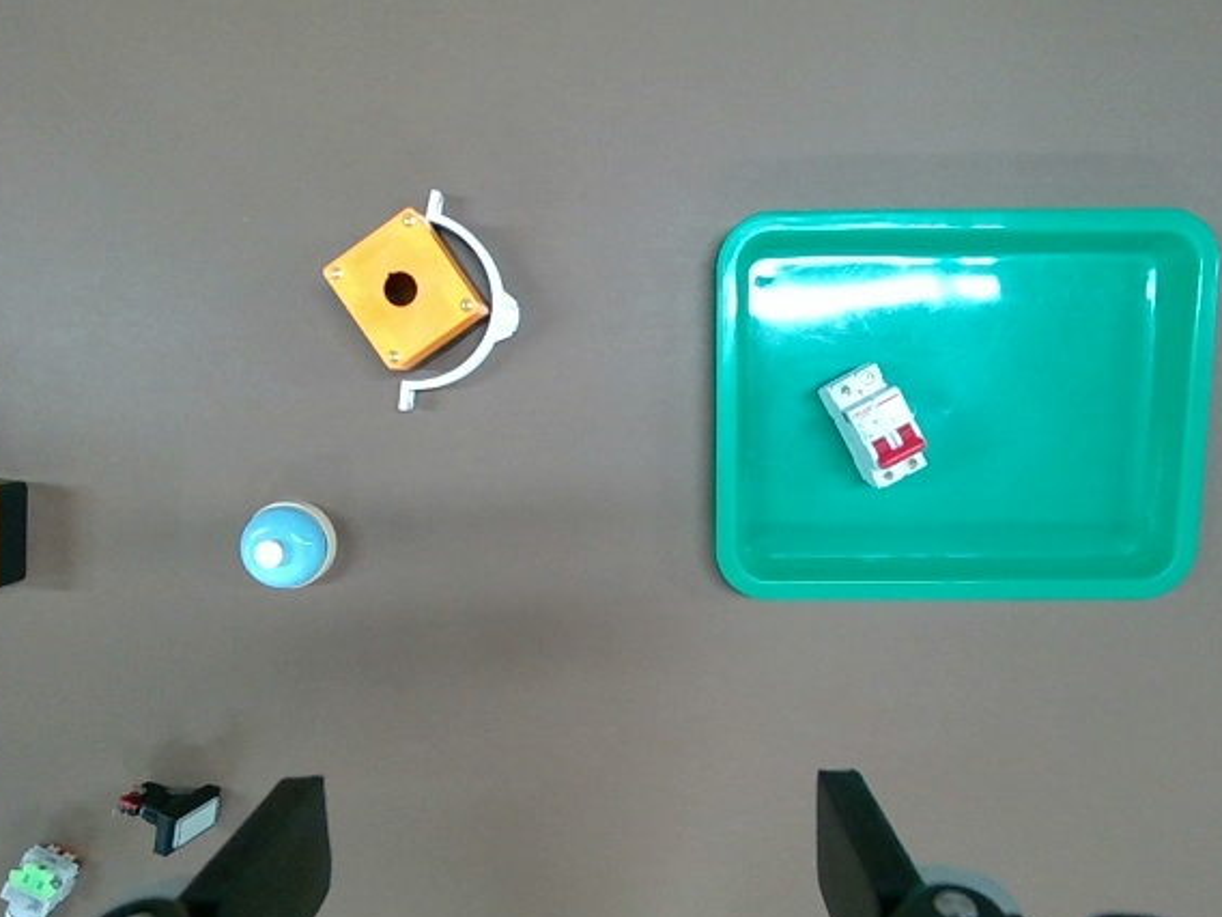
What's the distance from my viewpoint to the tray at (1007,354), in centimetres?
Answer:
approx. 58.2 centimetres
